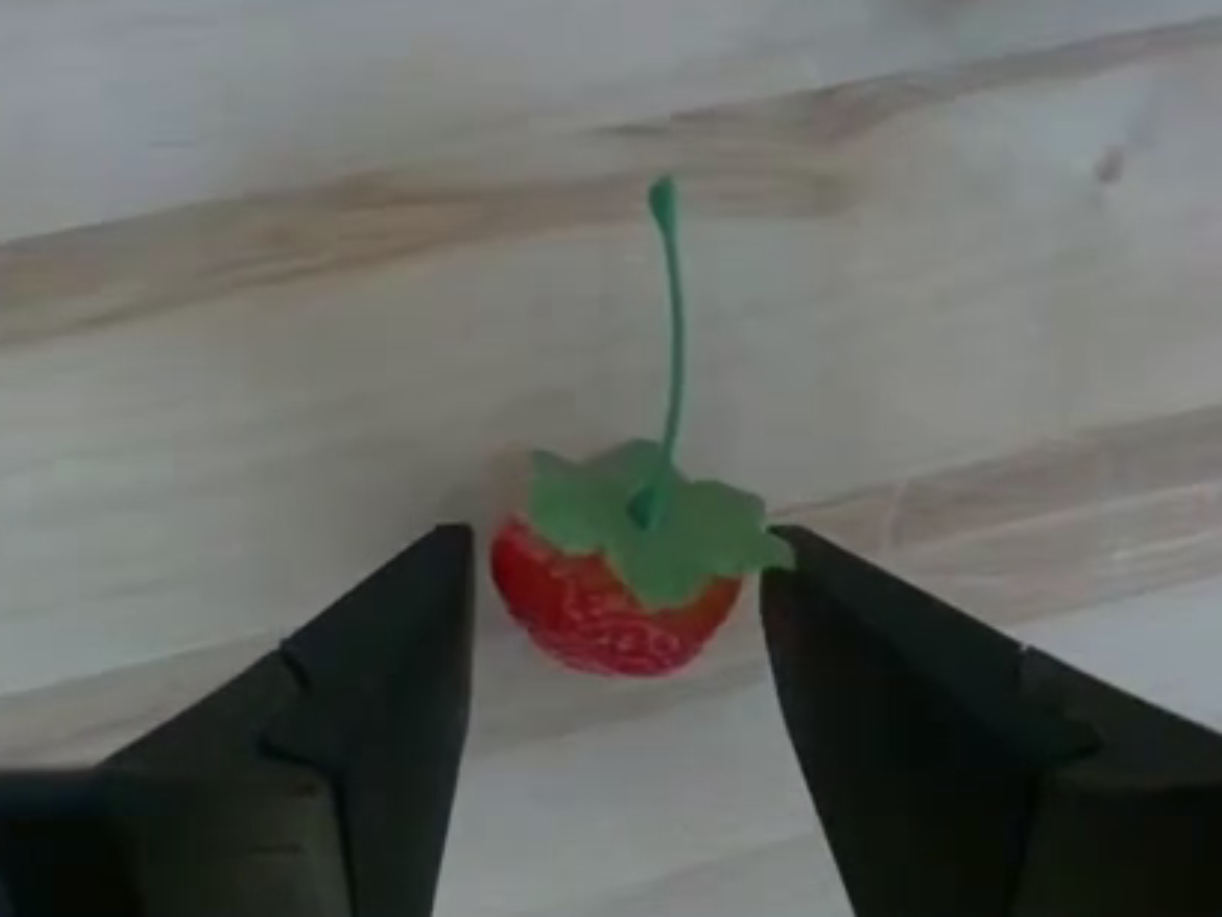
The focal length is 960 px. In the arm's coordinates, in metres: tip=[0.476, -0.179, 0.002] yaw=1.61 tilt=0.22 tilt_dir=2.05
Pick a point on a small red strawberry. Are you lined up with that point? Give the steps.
Small red strawberry: pixel (630, 547)
Spot straight below the gripper: (625, 576)
Offset right in the picture: about -0.004 m
Offset up in the picture: about 0.008 m
Picture right, in the arm's axes = (cos(yaw), sin(yaw)) = (cos(1.61), sin(1.61)) = (-0.039, 0.999)
Picture up, in the arm's axes = (-sin(yaw), cos(yaw)) = (-0.999, -0.039)
Move = offset right * picture right + offset up * picture up = -0.004 * (-0.039, 0.999) + 0.008 * (-0.999, -0.039) = (-0.008, -0.004) m
Goal = tip + move = (0.476, -0.179) + (-0.008, -0.004) = (0.468, -0.183) m
Length of the move = sqrt((-0.008)^2 + (-0.004)^2) = 0.009 m
Lined up (within 0.02 m)? 0.009 < 0.02, so yes
